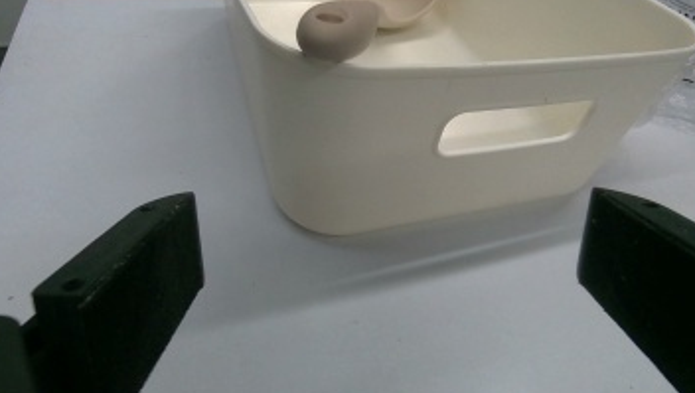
What margin of depth does the point at (93, 0) have over the point at (593, 279)? (Unit: millimetres) Just the number. 241
For the log: distance between the point at (561, 149) and the point at (532, 247)? (Unit: millimetres) Just the number. 52
I want to know how far the point at (433, 182) is from the camera. (Unit: millimetres) Just the number. 185
Does the point at (615, 271) or the point at (538, 40) sit farther from the camera? point at (538, 40)
I want to know how far the point at (561, 149) is from the camera. (Unit: millimetres) Just the number. 193
At what distance from the camera does the point at (532, 247) appear? (Unit: millimetres) Just the number. 213
What's the length of the vector from the point at (615, 271) to the point at (433, 182)? (Unit: millimetres) Just the number. 101
